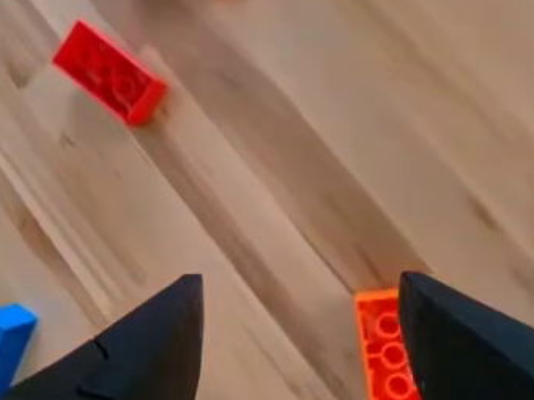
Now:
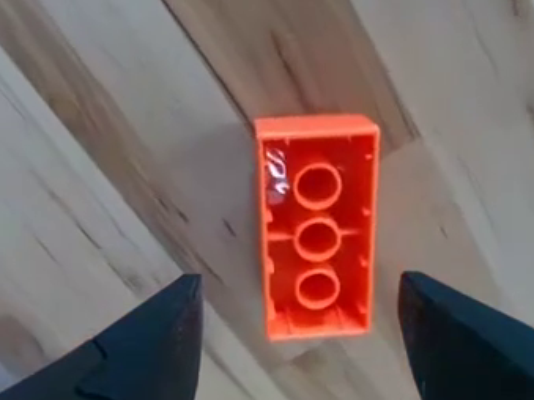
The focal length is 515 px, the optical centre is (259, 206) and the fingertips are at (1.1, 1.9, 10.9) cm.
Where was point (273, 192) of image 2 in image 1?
[366, 330]
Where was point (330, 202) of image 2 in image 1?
[396, 334]
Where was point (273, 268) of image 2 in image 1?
[372, 375]
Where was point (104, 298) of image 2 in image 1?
out of view
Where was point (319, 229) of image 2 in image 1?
[393, 349]
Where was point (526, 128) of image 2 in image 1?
[516, 287]
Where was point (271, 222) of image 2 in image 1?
[368, 347]
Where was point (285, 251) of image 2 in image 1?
[377, 364]
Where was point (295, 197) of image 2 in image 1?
[378, 332]
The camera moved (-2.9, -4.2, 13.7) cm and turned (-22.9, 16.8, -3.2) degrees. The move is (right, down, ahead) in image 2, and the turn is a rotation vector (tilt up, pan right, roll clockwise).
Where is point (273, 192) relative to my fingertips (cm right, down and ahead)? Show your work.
In image 1: (366, 330)
Lens distortion: small
Without the rotation = (366, 330) rotated by (22.9, -16.8, 3.2) degrees = (210, 121)
Shift in y = 121 - 192 = -71 px
Pixels from centre = 121 - 206 = -85 px
Depth = (focal length * move down - pixels from centre * move ahead) / shift = (515 * (-4.2) - (-85) * 13.7) / (-71) = (-2163 - (-1164.5)) / (-71) = -998.5 / (-71) = 14.1 cm
Right of the camera = (x - centre x) * depth / focal length = (273 - 259) * 14.1 / 515 = 0.4 cm
Down from the camera = (y - centre y) * depth / focal length = (192 - 206) * 14.1 / 515 = -0.4 cm
Offset = (right, down, depth) - fingertips = (0.4, -0.4, 14.1) - (1.1, 1.9, 10.9) = (-0.7, -2.3, 3.2) cm
Between the fingers? no
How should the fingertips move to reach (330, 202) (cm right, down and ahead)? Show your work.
In image 1: (396, 334)
Lens distortion: small
Without the rotation = (396, 334) rotated by (22.9, -16.8, 3.2) degrees = (238, 126)
Shift in x = 238 - 330 = -92 px
Pixels from centre = 238 - 259 = -21 px
Depth = (focal length * move right - pixels from centre * move ahead) / shift = (515 * (-2.9) - (-21) * 13.7) / (-92) = (-1493.5 - (-287.7)) / (-92) = -1205.8 / (-92) = 13.1 cm
Right of the camera = (x - centre x) * depth / focal length = (330 - 259) * 13.1 / 515 = 1.8 cm
Down from the camera = (y - centre y) * depth / focal length = (202 - 206) * 13.1 / 515 = -0.1 cm
Offset = (right, down, depth) - fingertips = (1.8, -0.1, 13.1) - (1.1, 1.9, 10.9) = (0.7, -2.0, 2.2) cm
Between the fingers? no
